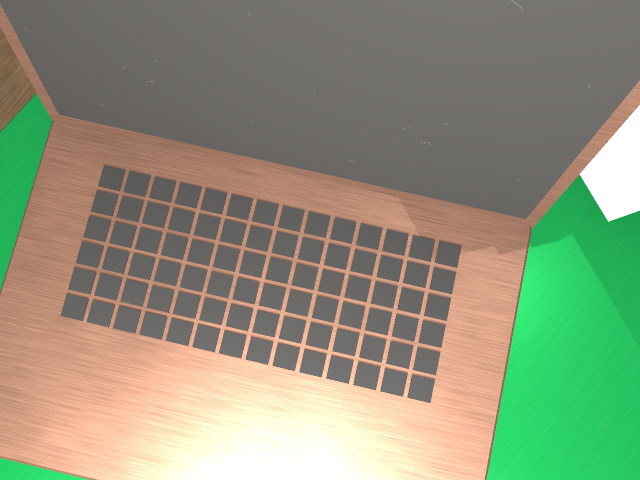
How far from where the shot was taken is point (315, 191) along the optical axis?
0.420 meters

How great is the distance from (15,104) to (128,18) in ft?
3.644

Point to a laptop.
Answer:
[289,227]

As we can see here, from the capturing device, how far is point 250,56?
32.4cm

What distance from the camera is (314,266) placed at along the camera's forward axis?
0.412 m

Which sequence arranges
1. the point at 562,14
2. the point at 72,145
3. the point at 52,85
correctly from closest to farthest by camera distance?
the point at 562,14 < the point at 52,85 < the point at 72,145

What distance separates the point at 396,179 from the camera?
39.9 centimetres

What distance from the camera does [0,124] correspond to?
1259 mm

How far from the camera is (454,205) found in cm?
41.3

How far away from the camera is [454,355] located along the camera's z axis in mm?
404

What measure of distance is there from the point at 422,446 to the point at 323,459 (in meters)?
0.068

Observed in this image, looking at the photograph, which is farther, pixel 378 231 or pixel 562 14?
pixel 378 231

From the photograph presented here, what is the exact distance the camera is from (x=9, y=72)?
50.20 inches

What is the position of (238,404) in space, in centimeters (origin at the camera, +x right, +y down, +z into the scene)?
(-5.6, 11.2, 39.9)

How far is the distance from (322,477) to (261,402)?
64mm

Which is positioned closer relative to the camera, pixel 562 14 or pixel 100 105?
pixel 562 14

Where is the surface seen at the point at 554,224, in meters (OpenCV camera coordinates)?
(0.172, -0.011, 0.428)

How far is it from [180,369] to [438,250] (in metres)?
0.198
